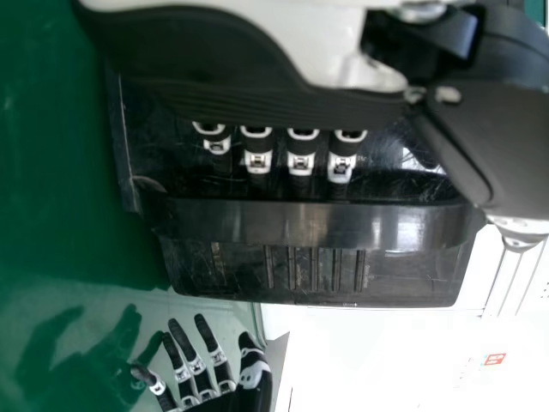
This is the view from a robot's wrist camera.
- Is point (168, 215) at a shallower depth than point (134, 287)? True or false?
- True
- Of point (338, 286) and point (29, 87), is the latter farther from the camera? True or false?
- False
- Where along the depth axis is point (38, 354), counting from the camera? Roughly is fine.
- The image puts point (38, 354) at a depth of 6 inches.
- How far away from the viewer does point (455, 348) sit? Roughly is fine.
- Point (455, 348) lies at roughly 26 inches from the camera.
